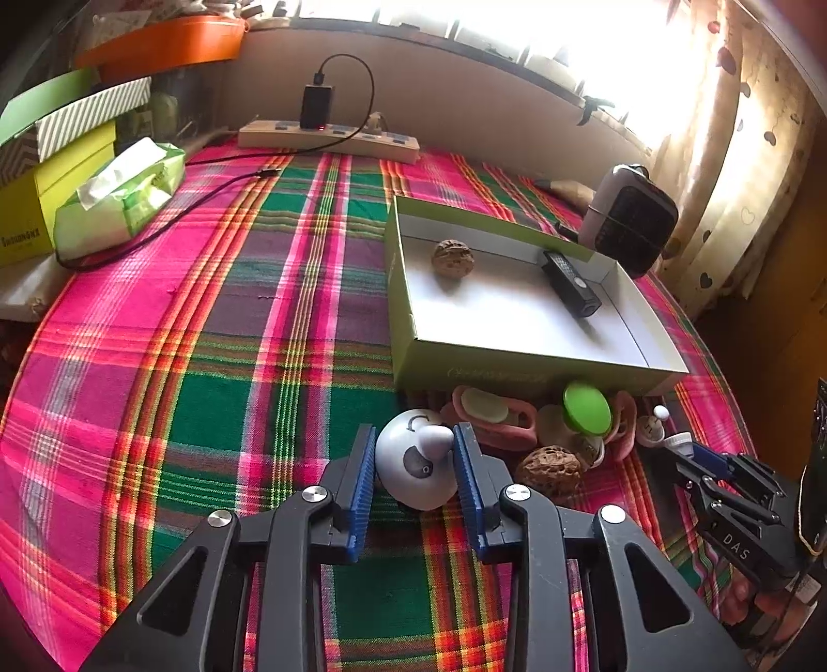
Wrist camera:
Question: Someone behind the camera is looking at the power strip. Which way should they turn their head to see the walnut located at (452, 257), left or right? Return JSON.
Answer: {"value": "right"}

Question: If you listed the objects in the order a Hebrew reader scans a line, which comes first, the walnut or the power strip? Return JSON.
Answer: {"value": "the walnut"}

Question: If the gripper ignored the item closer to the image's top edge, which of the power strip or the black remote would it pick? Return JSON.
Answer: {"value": "the black remote"}

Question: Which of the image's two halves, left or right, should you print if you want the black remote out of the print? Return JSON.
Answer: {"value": "left"}

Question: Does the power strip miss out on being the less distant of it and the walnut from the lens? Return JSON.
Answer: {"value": "yes"}

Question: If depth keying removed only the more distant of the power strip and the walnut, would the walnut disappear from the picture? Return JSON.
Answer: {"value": "no"}

